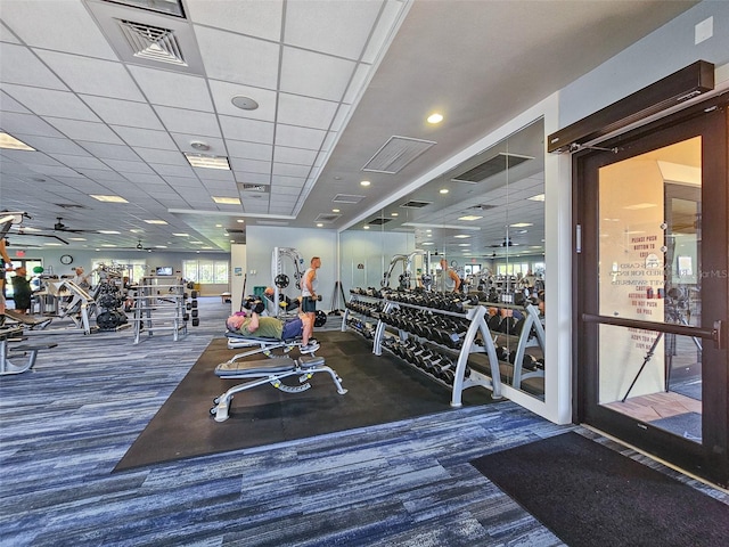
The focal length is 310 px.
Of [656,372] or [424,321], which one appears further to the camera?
[424,321]

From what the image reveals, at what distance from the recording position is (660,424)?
7.30ft

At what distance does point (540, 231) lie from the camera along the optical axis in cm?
301

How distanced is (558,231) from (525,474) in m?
1.86

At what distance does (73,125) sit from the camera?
3381 millimetres

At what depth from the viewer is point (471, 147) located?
3668 mm

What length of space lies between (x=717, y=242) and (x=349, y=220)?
7.29m

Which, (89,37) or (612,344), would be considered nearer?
(89,37)

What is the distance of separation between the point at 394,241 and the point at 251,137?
406 cm

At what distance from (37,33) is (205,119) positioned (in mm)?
1268

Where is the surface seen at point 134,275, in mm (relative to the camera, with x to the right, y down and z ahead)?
(-14077, 105, 19078)

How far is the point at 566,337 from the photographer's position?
2656 mm

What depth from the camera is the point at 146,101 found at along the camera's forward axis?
2.93m

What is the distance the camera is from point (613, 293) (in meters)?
2.50

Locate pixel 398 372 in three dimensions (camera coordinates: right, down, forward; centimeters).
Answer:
(44, 130, 411)

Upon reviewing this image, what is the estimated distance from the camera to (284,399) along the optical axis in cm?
324

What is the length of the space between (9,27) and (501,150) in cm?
414

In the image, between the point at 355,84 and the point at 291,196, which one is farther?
the point at 291,196

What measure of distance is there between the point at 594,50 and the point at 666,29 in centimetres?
36

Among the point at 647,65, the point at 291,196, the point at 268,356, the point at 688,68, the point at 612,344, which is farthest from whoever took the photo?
the point at 291,196

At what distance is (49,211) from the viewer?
7559mm

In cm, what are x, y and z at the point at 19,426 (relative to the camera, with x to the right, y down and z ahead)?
(-292, 130, 263)

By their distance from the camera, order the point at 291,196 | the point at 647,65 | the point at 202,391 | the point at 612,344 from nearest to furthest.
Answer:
the point at 647,65 < the point at 612,344 < the point at 202,391 < the point at 291,196
